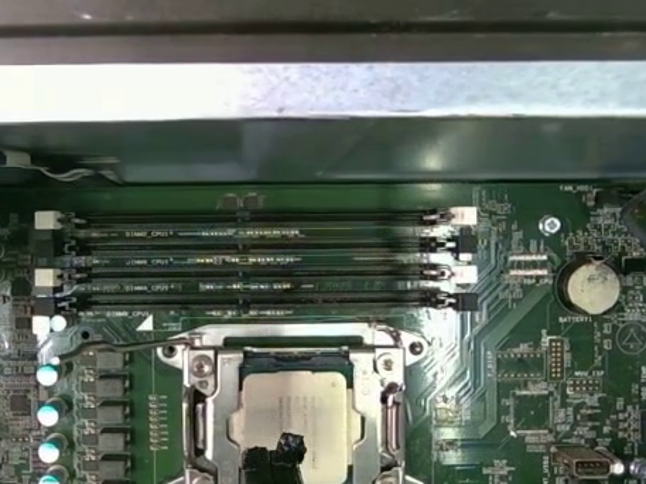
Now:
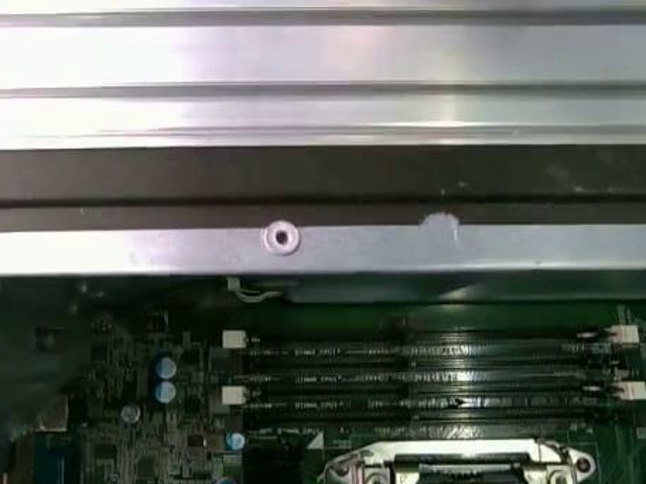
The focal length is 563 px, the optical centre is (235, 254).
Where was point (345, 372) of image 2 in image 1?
[177, 255]
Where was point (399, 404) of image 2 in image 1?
[231, 287]
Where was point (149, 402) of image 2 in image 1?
out of view
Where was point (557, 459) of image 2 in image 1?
[391, 342]
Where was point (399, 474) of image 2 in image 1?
[222, 356]
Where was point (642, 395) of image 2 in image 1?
[472, 279]
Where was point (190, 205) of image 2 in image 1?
moved
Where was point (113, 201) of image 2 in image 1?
moved
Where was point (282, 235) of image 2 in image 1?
moved
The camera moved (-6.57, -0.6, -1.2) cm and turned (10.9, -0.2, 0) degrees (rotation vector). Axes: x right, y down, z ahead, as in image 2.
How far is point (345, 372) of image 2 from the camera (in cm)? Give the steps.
Match in image 1: (177, 255)
Lens distortion: small
Corrected for the turn = (177, 255) rotated by (-10.9, 0.2, 0) degrees = (178, 363)
Shift in x = 178 - 345 = -167 px
Pixels from centre = 178 - 235 = -57 px
Depth = (focal length · move right - pixels from centre · move ahead) / shift = (563 · (-6.57) - (-57) · (-1.2)) / (-167) = (-3698.91 - 68.4) / (-167) = -3767.31 / (-167) = 22.6 cm
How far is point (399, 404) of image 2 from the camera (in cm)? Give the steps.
Match in image 1: (231, 287)
Lens distortion: small
Corrected for the turn = (231, 287) rotated by (-10.9, 0.2, 0) degrees = (233, 397)
Shift in x = 233 - 399 = -166 px
Pixels from centre = 233 - 235 = -2 px
Depth = (focal length · move right - pixels from centre · move ahead) / shift = (563 · (-6.57) - (-2) · (-1.2)) / (-166) = (-3698.91 - 2.4) / (-166) = -3701.31 / (-166) = 22.3 cm
